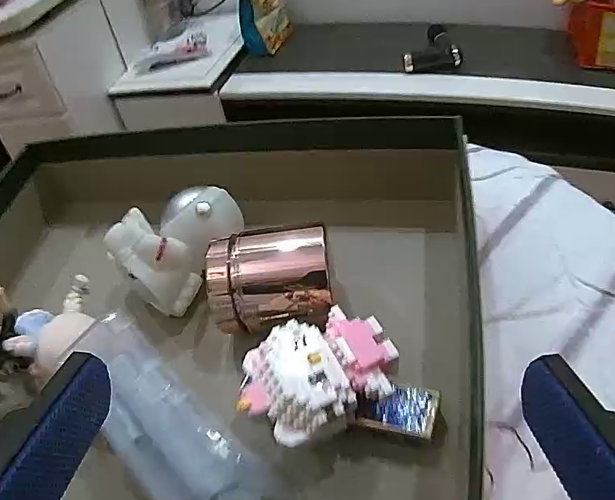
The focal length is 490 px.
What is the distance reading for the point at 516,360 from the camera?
200 mm

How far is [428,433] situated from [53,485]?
134 millimetres

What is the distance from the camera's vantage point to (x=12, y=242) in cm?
28.3

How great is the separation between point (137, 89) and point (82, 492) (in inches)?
41.44

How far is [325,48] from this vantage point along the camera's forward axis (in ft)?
3.611

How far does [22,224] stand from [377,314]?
23.6 centimetres

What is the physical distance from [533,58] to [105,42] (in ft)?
3.300

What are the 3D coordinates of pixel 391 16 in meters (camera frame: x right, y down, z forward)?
(0.215, -0.597, 1.157)

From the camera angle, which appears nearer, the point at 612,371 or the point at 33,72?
the point at 612,371

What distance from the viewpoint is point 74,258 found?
11.33 inches

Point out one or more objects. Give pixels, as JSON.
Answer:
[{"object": "tray", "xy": [471, 312]}]

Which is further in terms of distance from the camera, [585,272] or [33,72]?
[33,72]

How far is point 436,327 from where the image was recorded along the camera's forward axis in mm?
217

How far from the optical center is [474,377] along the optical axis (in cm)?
15.4

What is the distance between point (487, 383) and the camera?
0.643ft

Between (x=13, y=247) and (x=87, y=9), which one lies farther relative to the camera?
(x=87, y=9)

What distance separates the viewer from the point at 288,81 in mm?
1020

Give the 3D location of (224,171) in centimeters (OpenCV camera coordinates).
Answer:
(-4.8, -4.5, 28.1)
